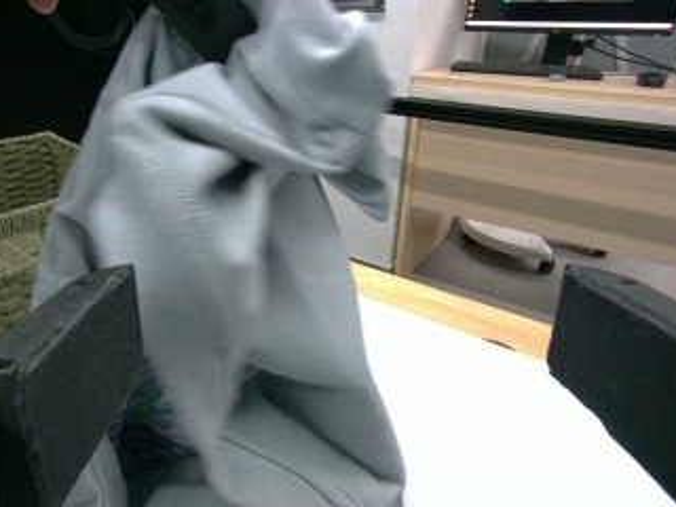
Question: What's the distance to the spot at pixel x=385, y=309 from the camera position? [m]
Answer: 0.46 metres

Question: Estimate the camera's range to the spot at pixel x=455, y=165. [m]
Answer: 1.44 metres

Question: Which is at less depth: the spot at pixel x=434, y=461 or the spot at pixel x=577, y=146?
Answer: The spot at pixel x=434, y=461

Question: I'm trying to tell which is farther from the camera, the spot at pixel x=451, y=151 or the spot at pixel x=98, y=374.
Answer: The spot at pixel x=451, y=151

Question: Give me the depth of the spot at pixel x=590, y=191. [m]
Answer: 1.28 metres

